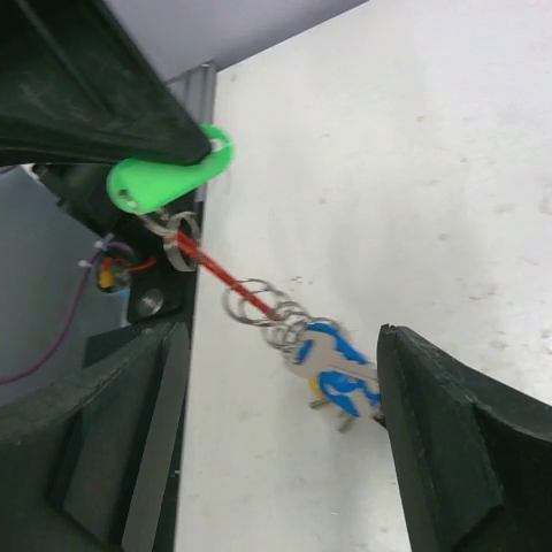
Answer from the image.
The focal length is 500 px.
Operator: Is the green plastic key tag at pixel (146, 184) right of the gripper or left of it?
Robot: left
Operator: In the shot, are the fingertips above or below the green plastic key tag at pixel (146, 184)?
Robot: below
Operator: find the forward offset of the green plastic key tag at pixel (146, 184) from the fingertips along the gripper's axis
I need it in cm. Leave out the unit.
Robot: 5.9
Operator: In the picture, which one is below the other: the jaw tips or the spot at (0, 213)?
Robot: the jaw tips
